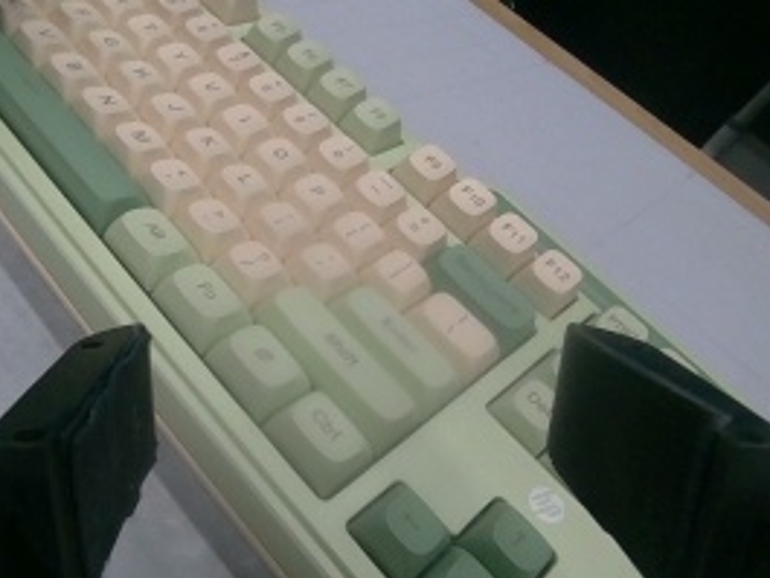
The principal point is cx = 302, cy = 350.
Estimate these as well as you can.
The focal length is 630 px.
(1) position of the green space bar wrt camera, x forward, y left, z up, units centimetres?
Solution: (17.5, 6.0, 4.9)
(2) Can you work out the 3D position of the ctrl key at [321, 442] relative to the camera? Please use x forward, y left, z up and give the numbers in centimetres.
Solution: (14.6, -0.4, -2.1)
